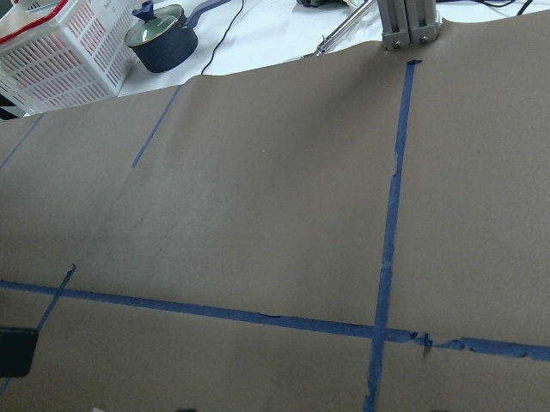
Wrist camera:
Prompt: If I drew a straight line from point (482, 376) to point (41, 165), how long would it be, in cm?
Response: 77.2 cm or so.

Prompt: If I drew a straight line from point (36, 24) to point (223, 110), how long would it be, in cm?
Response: 57.1 cm or so.

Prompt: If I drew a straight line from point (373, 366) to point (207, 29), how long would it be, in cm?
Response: 100.6 cm or so.

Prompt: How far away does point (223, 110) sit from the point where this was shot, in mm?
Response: Looks like 605 mm.

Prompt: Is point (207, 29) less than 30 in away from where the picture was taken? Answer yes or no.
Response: no

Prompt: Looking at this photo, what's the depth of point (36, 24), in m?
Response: Maybe 0.864 m.

